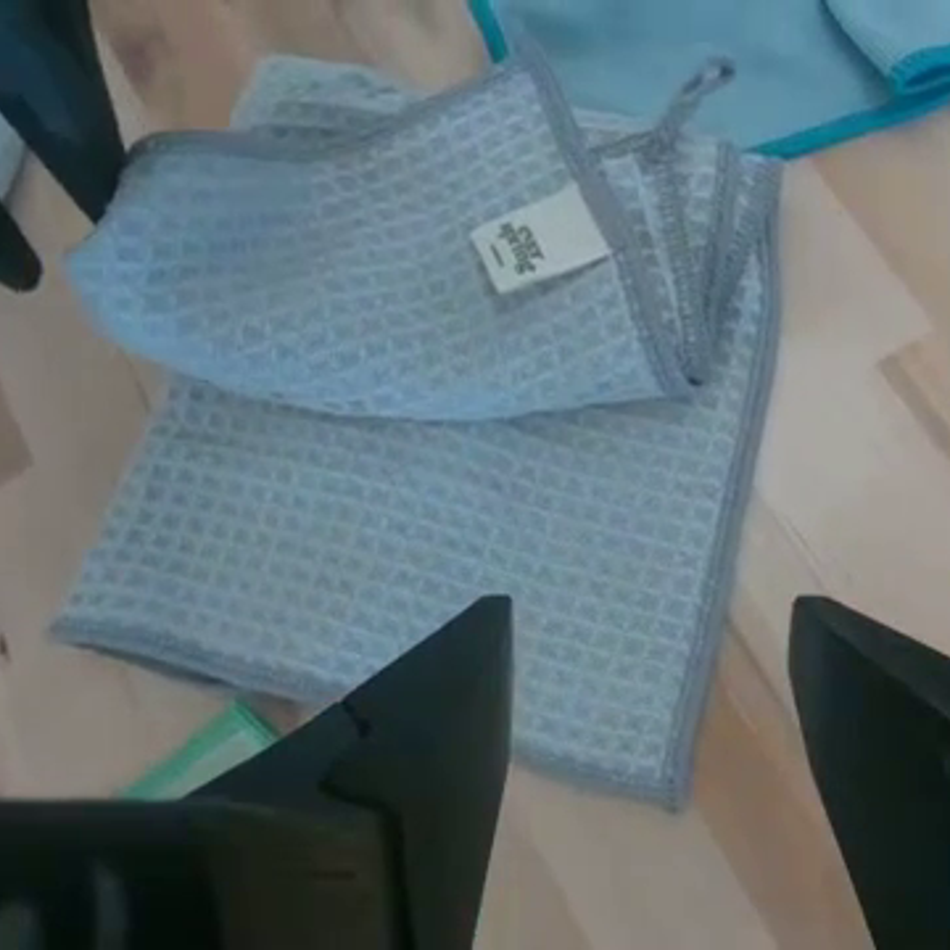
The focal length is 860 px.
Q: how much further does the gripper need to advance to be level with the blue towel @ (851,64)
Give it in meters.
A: 0.197
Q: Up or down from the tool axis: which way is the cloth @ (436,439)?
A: down
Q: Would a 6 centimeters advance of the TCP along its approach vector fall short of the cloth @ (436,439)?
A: Yes
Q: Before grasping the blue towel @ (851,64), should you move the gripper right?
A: Yes
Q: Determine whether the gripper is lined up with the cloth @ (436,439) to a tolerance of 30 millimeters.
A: No
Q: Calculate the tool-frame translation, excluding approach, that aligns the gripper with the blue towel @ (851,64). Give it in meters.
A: 0.076 right, 0.084 up
